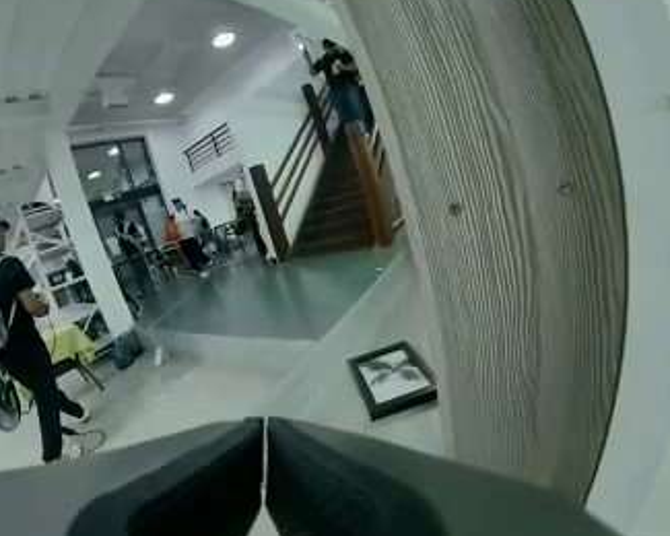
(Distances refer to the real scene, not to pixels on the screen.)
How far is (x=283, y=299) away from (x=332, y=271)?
61.2 cm

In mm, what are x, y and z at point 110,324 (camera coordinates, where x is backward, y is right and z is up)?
(-2774, -2393, -628)

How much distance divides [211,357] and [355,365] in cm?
206.1

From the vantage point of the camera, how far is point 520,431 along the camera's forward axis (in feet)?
0.745

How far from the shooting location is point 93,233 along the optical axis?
267.6cm

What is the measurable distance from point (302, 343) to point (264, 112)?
3475mm

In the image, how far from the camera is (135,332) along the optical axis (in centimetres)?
287.1

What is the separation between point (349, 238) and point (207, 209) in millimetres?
2752

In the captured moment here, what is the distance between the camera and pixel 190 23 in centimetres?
267.9

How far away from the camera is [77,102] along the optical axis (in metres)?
2.006

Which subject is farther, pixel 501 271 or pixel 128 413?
pixel 128 413

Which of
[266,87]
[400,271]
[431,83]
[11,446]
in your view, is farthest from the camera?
[266,87]

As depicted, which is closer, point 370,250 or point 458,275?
point 458,275

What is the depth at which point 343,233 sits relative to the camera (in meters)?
3.708

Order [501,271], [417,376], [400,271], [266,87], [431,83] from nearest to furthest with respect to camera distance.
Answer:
[431,83]
[501,271]
[417,376]
[400,271]
[266,87]

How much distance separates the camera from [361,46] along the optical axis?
185 mm

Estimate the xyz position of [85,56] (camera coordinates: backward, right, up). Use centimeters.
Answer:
(-167.1, -186.7, 171.0)

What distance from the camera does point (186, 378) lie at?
7.143 ft

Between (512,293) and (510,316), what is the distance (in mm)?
17

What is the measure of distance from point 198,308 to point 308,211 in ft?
6.623

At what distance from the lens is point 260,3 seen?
206.7 cm

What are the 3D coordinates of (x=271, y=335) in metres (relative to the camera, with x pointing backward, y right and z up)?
(-1.926, -0.398, -0.430)

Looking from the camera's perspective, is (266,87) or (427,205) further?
(266,87)
